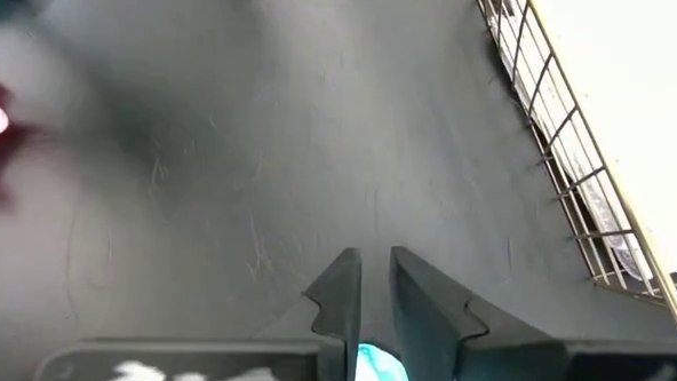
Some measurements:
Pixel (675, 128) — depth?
around 24.5 cm

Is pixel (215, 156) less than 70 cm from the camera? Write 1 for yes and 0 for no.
1

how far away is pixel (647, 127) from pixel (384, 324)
around 22.1 cm

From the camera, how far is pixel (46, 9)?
around 37.4 cm

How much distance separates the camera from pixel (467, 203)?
around 26.4 cm

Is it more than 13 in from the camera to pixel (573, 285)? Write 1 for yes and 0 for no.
0

